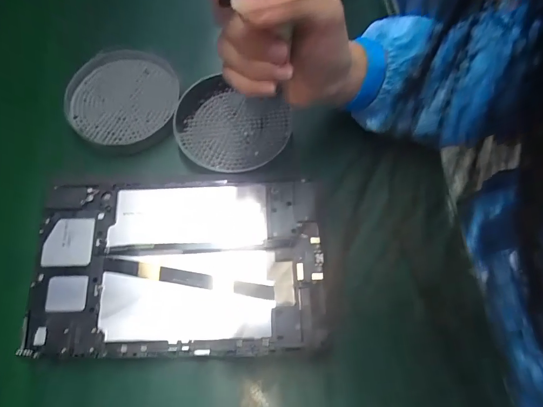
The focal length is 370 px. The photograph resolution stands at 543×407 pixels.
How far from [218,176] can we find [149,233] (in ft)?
0.26

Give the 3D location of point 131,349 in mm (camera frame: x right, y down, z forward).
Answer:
(-110, 114, 272)

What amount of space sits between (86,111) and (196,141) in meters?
0.12

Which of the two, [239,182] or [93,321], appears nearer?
[93,321]

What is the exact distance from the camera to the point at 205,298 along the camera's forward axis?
0.29m

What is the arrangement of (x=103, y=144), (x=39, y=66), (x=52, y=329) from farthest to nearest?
(x=39, y=66), (x=103, y=144), (x=52, y=329)

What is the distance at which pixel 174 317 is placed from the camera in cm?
28.5

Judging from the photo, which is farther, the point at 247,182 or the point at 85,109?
the point at 85,109

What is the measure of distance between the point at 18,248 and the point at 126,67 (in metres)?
0.22

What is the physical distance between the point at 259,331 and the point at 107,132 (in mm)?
247

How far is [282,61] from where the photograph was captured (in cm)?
25.6

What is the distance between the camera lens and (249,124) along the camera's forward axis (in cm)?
37.6

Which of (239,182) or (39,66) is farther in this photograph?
(39,66)

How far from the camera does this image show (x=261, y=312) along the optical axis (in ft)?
0.94

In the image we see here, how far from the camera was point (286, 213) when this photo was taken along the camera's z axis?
1.051 ft

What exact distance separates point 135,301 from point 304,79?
214 millimetres

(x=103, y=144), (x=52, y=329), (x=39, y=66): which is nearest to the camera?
(x=52, y=329)

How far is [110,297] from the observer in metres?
0.29

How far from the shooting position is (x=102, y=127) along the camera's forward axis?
375mm

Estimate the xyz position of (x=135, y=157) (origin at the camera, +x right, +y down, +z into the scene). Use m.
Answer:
(-0.135, -0.044, 0.364)

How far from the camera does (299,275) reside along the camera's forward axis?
30.0cm

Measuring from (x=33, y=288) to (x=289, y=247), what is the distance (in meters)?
0.22

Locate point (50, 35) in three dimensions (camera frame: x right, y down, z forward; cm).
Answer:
(-31.0, -23.0, 53.1)
